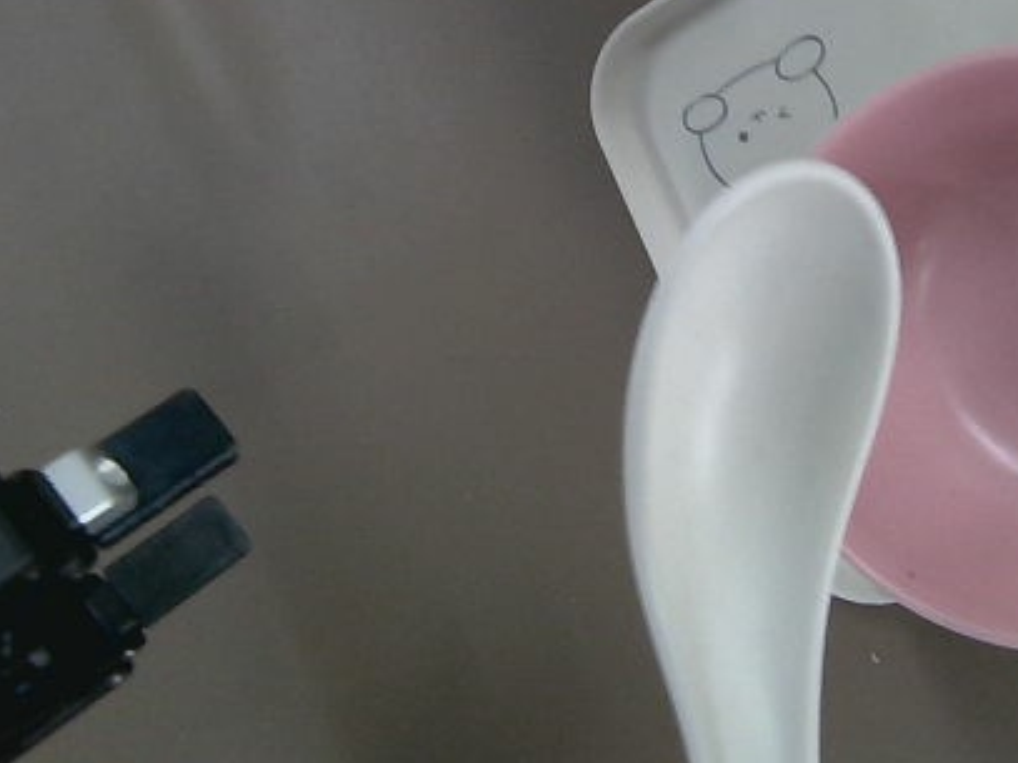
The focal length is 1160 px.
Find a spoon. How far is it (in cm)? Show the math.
Pixel: (764, 356)
Edge pixels: (626, 481), (846, 516)
Apparent size = sqrt((846 - 626)**2 + (516 - 481)**2) = 223 px
True size ~ 3.1 cm
Depth = focal length * true size / apparent size = 1160 * 3.1 / 223 = 16.1 cm
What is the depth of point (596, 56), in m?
0.434
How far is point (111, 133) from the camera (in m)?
0.593
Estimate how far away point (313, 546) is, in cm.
54.8
